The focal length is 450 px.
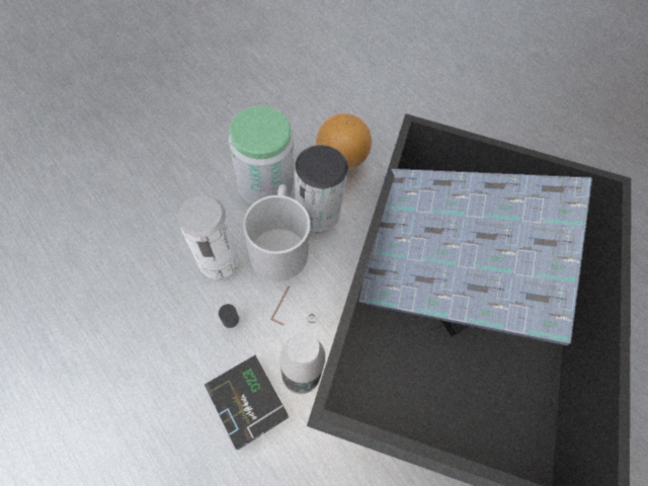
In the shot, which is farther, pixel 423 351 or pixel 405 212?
pixel 423 351

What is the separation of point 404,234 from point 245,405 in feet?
0.88

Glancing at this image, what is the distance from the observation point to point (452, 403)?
1.796 feet

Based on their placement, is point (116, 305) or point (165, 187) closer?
point (116, 305)

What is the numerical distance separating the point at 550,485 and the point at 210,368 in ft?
1.39

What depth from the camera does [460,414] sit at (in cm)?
54.2

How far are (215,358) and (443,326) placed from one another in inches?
11.75

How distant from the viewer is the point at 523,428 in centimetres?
53.9

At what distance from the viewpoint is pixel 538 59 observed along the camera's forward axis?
0.84 metres

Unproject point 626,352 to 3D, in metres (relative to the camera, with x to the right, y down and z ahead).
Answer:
(0.317, 0.115, 0.468)

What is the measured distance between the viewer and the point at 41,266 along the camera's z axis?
59.6 centimetres

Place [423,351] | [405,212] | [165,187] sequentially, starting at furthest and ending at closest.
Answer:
[165,187], [423,351], [405,212]

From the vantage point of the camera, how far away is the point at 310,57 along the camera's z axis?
80.2 centimetres

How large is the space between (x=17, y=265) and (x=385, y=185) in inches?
19.52

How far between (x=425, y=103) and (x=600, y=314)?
1.419ft

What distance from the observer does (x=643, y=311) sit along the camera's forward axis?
0.62 metres

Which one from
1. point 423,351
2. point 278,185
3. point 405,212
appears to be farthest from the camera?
point 278,185

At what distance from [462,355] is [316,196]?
27.7 centimetres

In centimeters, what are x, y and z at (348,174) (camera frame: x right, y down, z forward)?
(3.9, -10.6, 69.3)

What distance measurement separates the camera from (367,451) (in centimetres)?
52.1

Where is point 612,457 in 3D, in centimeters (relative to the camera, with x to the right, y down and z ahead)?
(27.8, 20.7, 43.1)

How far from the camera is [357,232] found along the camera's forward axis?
649 mm

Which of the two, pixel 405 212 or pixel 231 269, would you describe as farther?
pixel 231 269
